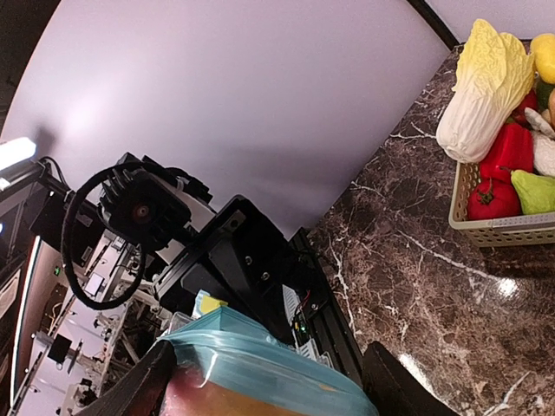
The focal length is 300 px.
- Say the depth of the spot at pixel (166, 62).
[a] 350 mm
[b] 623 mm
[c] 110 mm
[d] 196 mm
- [b] 623 mm
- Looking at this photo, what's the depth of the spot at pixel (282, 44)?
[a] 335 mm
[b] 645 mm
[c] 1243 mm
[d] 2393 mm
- [b] 645 mm
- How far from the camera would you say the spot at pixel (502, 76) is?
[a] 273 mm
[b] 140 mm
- [a] 273 mm
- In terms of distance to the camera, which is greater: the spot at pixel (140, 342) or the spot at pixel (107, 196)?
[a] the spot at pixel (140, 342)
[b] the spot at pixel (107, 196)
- [a] the spot at pixel (140, 342)
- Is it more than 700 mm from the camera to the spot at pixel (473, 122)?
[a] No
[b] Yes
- [a] No
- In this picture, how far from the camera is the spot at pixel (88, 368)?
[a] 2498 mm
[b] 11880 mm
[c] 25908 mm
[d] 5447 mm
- [a] 2498 mm
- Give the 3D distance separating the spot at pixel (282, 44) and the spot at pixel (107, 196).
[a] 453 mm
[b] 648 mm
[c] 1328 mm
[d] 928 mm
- [b] 648 mm
